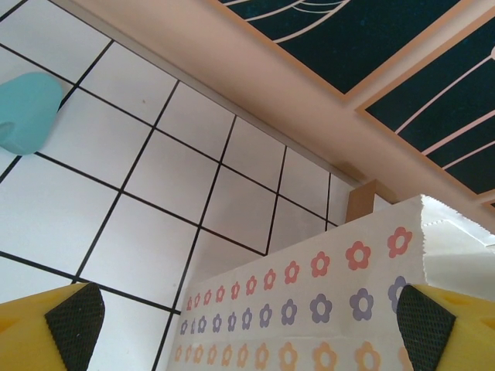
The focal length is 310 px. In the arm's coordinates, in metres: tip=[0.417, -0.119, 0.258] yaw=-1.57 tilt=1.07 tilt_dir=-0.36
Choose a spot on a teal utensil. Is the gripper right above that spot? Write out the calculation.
Teal utensil: pixel (29, 97)
Going straight down, the gripper lands at: (101, 333)
Error right in the image: about -0.119 m
Error up in the image: about 0.214 m
Image right, in the arm's axes = (cos(yaw), sin(yaw)) = (cos(-1.57), sin(-1.57)) = (0.001, -1.000)
Image up, in the arm's axes = (-sin(yaw), cos(yaw)) = (1.000, 0.001)
Move = error right * image right + error up * image up = -0.119 * (0.001, -1.000) + 0.214 * (1.000, 0.001) = (0.214, 0.119) m
Target = tip + move = (0.417, -0.119) + (0.214, 0.119) = (0.631, 0.000) m
Length of the move = sqrt(0.214^2 + 0.119^2) = 0.245 m
Lined up (within 0.02 m)? 0.245 >= 0.02, so no
